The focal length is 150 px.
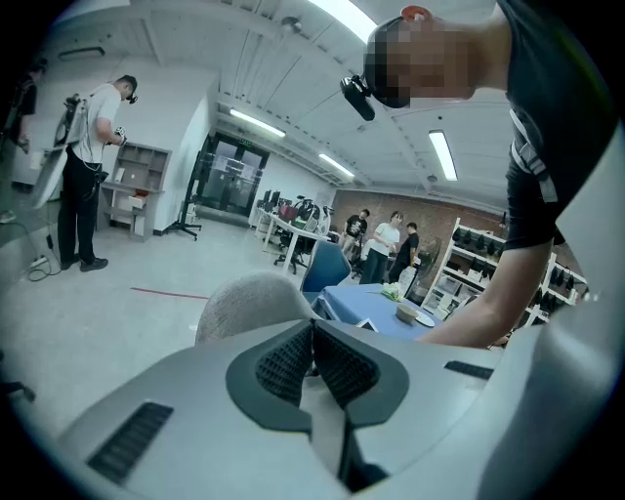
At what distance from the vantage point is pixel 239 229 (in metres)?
4.323

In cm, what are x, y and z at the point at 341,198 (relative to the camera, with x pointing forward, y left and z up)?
(594.2, -123.0, 207.4)

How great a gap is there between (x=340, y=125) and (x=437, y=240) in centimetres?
364.2

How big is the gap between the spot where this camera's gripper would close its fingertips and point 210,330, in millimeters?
196

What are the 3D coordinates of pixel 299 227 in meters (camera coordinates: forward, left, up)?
(2.145, 0.184, 0.311)

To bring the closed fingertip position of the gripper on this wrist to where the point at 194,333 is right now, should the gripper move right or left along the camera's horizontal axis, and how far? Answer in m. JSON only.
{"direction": "left", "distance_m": 0.860}

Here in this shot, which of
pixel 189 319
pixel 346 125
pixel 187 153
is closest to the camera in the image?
pixel 189 319

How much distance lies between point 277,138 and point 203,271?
422.6cm

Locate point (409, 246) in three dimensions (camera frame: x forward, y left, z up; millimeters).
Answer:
(2864, -2118, 34)

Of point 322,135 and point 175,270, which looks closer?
point 175,270

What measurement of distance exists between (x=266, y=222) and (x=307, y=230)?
7.533 ft

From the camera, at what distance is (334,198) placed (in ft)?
19.699

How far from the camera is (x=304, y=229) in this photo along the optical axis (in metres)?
2.162

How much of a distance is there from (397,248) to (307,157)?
3.987m

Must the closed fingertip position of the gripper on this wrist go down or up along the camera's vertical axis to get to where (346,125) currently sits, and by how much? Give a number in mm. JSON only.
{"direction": "up", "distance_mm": 2599}

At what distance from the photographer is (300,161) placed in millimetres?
4760

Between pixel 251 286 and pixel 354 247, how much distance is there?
4.412 meters

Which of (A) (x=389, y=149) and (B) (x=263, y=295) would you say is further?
(A) (x=389, y=149)

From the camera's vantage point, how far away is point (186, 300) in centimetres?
105.4

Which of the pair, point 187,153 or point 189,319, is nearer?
point 189,319

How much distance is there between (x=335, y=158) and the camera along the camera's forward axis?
154.92 inches

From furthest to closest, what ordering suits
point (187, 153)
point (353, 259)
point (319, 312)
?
point (353, 259) > point (187, 153) > point (319, 312)

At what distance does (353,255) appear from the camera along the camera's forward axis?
14.872 feet

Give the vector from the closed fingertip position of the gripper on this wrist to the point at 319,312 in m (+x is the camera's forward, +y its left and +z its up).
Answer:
(0.594, -0.032, -0.267)

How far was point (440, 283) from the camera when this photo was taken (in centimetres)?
243.2

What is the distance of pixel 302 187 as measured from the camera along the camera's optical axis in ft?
17.490

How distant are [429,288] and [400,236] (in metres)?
1.644
